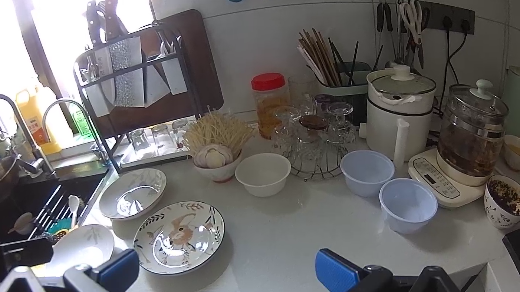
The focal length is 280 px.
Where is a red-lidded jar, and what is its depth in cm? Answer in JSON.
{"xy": [269, 87], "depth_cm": 68.0}
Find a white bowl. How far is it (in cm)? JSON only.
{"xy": [263, 174], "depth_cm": 62.9}
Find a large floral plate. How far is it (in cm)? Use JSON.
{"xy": [177, 239], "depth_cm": 52.6}
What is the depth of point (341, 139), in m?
0.564
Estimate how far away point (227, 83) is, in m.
0.767
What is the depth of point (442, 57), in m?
0.608
